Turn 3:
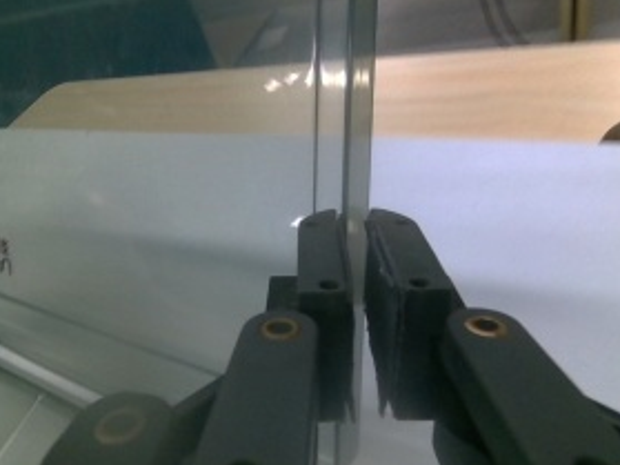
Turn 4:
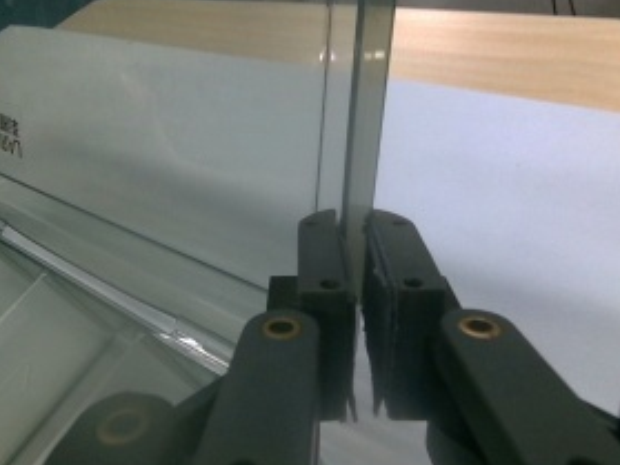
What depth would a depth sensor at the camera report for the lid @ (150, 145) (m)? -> 0.162 m
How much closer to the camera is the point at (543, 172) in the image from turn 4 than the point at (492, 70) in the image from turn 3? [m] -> 0.105 m
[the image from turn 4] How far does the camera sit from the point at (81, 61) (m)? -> 0.166 m
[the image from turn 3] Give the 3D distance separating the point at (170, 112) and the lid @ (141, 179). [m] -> 0.026 m
